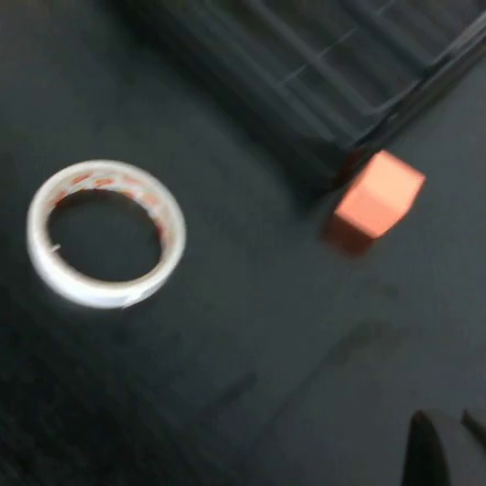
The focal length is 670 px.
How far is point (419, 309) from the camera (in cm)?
47.0
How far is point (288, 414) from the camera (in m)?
0.409
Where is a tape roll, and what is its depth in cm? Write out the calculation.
Pixel: (125, 179)
Endpoints: (27, 234), (185, 234)
Size in pixels = 185 - 27 = 158 px
Actual size ≈ 9.5 cm
Depth = focal length × actual size / size in pixels = 670 × 9.5 / 158 = 40.3 cm
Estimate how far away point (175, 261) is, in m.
0.409
